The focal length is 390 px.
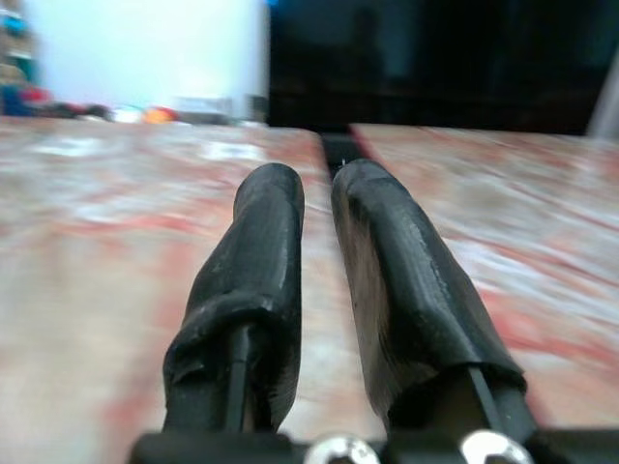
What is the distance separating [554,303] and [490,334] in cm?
29.8

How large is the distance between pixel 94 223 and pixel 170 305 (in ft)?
0.571

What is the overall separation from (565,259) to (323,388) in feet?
0.952

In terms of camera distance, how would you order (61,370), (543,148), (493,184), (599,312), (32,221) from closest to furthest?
(61,370) → (599,312) → (32,221) → (493,184) → (543,148)

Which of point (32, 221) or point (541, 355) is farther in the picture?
point (32, 221)

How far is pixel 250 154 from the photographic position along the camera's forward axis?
67.3 cm

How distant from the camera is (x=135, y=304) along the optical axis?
0.292 metres

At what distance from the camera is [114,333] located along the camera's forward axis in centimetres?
26.3

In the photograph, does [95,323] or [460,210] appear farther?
[460,210]

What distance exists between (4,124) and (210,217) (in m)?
0.673

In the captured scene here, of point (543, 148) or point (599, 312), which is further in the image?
point (543, 148)

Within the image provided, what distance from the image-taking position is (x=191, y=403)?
6.5cm

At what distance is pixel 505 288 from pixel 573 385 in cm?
10.1

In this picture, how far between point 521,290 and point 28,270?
1.368 feet

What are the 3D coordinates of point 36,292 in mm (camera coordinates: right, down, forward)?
(-208, 51, 297)

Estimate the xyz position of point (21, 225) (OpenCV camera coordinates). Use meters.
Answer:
(-0.289, -0.001, 0.391)

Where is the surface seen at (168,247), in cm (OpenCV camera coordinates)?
(-13.0, 2.0, 36.7)

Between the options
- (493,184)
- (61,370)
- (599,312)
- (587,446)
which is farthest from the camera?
(493,184)

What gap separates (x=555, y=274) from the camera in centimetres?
35.0

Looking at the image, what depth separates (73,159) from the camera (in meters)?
0.584

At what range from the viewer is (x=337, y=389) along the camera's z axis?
0.761 feet

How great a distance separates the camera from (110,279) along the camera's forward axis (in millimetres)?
318

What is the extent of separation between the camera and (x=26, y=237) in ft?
1.216
